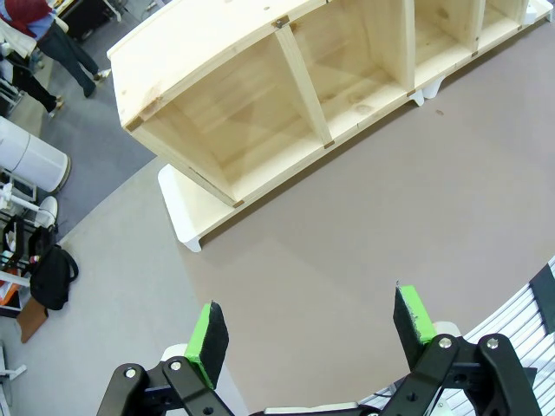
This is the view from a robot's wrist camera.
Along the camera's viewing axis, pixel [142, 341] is 1.533 m out.
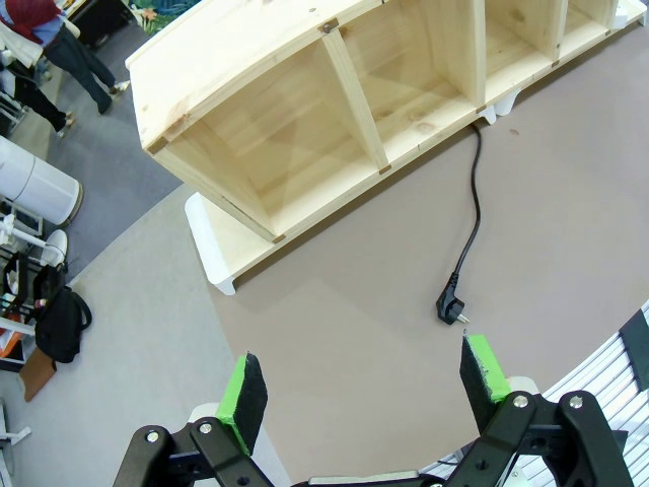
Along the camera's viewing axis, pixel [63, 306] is 1.827 m out.
